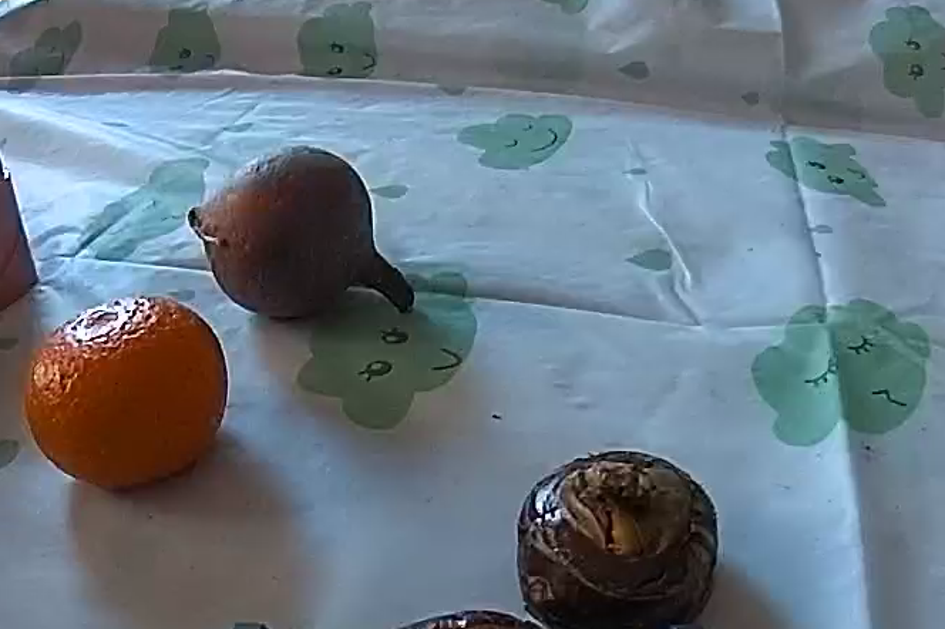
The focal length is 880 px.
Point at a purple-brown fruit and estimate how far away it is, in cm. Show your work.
Position in the image: (296, 231)
Edges: (257, 160), (327, 314)
Size in the image = √((327 - 257)² + (314 - 160)²) = 169 px
Real size ≈ 4.5 cm
Depth = focal length · real size / size in the image = 880 · 4.5 / 169 = 23.4 cm
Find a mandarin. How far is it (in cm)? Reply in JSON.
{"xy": [124, 392], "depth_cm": 17.0}
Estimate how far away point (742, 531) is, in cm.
17.1
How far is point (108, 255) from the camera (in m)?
0.274
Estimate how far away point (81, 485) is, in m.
0.188
